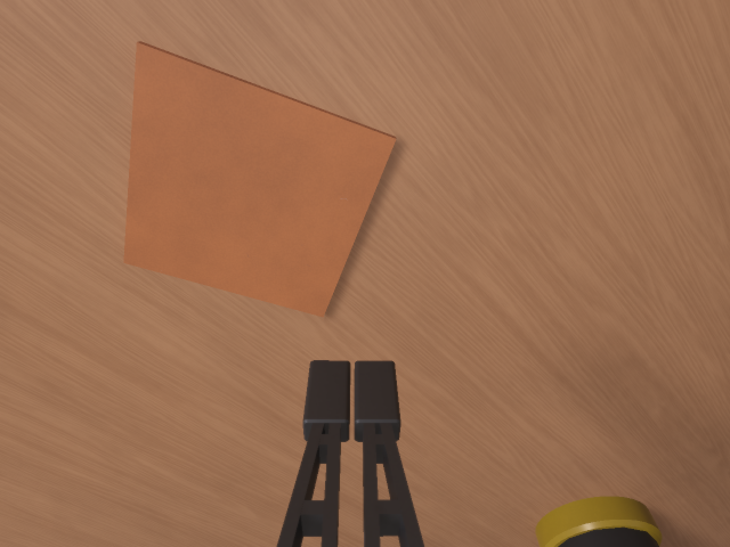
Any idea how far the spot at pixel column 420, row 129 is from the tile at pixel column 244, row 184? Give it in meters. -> ~0.075 m.
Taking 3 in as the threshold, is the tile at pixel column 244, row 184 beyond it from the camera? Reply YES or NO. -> YES.
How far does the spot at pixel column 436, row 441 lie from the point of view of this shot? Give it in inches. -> ~11.2 in.
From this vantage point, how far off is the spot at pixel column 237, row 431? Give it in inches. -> ~10.9 in.
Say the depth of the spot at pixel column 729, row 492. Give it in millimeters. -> ~323 mm.
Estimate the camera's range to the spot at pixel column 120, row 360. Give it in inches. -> ~9.4 in.
